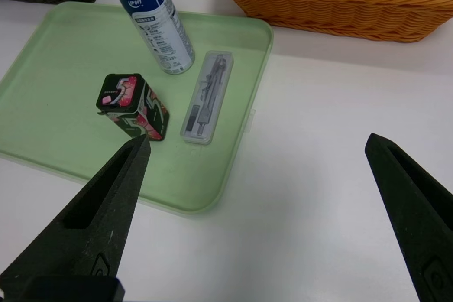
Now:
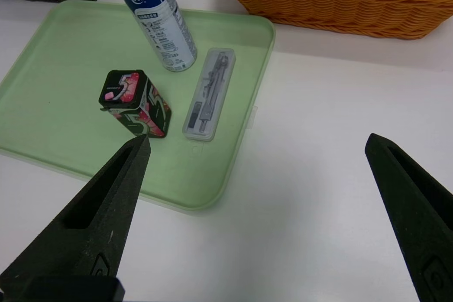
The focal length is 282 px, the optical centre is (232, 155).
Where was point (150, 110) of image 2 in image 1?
[148, 113]
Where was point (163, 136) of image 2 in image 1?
[161, 139]
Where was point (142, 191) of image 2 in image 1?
[141, 194]
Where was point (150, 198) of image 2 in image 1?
[148, 202]
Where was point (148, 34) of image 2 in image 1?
[145, 37]
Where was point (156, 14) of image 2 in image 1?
[153, 18]
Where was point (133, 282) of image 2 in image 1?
[131, 286]
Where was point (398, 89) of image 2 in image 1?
[396, 93]
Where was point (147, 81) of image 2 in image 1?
[145, 85]
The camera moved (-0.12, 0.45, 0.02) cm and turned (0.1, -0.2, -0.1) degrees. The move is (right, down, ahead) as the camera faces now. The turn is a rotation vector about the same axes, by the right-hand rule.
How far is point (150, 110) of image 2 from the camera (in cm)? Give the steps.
In image 1: (148, 113)
Lens distortion: small
With the camera's turn undone = (148, 113) rotated by (-0.1, 0.2, 0.1) degrees = (149, 113)
Parallax in y = 113 - 110 = 3 px, too small to triangulate
Depth by eye ≈ 29.4 cm
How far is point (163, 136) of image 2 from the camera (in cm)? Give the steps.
In image 1: (161, 139)
Lens distortion: small
With the camera's turn undone = (161, 139) rotated by (-0.1, 0.2, 0.1) degrees = (162, 139)
Parallax in y = 139 - 136 = 3 px, too small to triangulate
Depth by eye ≈ 33.4 cm
